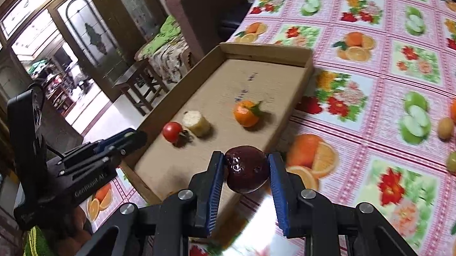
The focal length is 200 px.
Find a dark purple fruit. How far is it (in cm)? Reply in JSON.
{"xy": [247, 169], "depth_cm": 11.1}
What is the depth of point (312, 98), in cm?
27.0
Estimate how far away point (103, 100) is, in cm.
284.0
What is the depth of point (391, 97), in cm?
21.7
